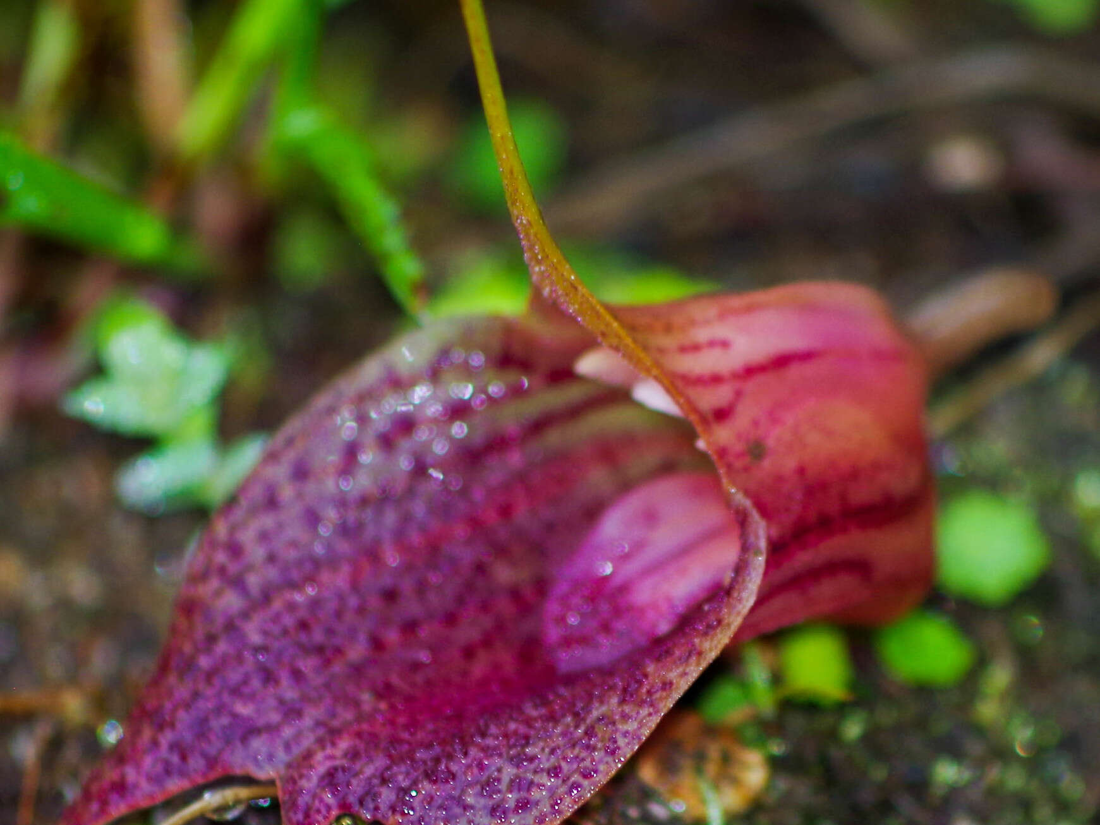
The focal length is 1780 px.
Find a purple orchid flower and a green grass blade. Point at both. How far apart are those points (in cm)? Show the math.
Purple orchid flower: at (524, 567), depth ≈ 8.4 cm
Green grass blade: at (361, 200), depth ≈ 9.5 cm
Offset across the image ≈ 2.1 cm
Depth offset = 9.5 - 8.4 = 1.1 cm
Straight-line distance = √(offset across the image² + depth offset²) = √(2.1² + 1.1²) = 2.4 cm
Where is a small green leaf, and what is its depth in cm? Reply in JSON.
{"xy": [150, 377], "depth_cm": 9.6}
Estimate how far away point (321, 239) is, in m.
0.12
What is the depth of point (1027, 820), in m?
0.09
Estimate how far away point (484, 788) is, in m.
0.07
